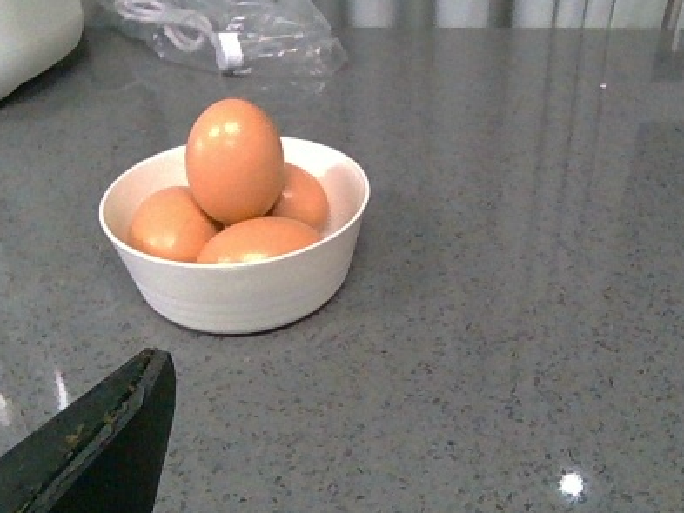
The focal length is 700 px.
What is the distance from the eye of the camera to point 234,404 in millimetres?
268

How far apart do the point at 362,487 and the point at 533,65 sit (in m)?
0.463

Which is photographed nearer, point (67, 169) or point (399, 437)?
point (399, 437)

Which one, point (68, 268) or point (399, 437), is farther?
point (68, 268)

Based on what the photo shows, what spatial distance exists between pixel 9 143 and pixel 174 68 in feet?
0.562

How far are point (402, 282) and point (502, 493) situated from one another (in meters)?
0.122

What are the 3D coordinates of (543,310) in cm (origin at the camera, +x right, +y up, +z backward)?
(9.1, -2.4, -31.0)

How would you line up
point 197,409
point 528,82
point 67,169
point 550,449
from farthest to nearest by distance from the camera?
point 528,82 > point 67,169 > point 197,409 > point 550,449

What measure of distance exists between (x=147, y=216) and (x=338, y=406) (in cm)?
12.0

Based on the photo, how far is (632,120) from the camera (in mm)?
491

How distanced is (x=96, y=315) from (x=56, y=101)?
285 millimetres

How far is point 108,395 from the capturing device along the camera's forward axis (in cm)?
8.8

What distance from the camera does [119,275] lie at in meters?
0.340

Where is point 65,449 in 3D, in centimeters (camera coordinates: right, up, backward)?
(-3.0, -2.1, -7.9)

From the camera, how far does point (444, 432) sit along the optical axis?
0.253 meters

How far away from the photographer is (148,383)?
94mm

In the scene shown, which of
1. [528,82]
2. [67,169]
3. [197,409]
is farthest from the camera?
[528,82]

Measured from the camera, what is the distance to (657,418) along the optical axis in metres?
0.255

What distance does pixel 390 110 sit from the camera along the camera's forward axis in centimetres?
51.6

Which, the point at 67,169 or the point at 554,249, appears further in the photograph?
the point at 67,169

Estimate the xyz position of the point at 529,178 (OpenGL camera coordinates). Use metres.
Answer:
(0.115, 0.048, -0.417)

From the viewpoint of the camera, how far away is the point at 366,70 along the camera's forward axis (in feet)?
1.943
